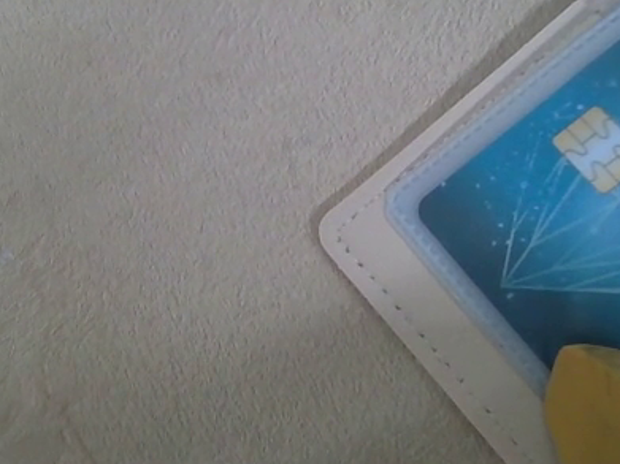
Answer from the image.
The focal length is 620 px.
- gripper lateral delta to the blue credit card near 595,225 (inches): 2.2 to the right
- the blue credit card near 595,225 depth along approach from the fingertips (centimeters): 1.2
